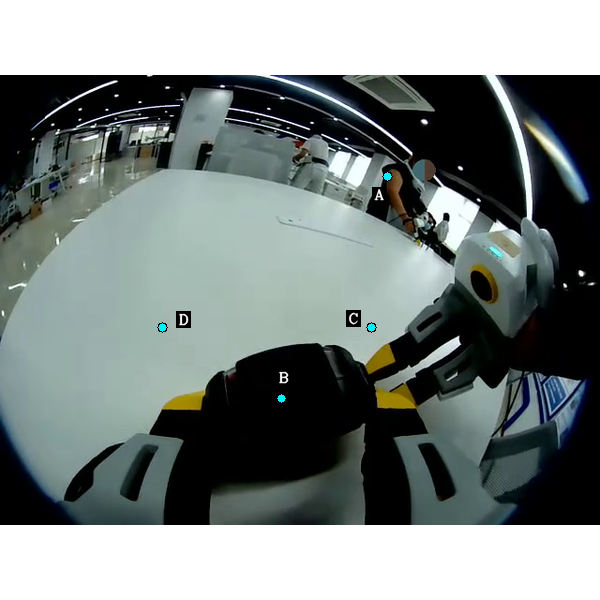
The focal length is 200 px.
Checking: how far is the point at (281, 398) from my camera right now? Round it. 7 cm
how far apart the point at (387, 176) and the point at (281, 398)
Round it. 165 cm
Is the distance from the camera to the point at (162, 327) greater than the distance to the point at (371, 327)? no
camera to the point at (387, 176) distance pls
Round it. 116 cm
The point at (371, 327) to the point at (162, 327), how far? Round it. 25 cm
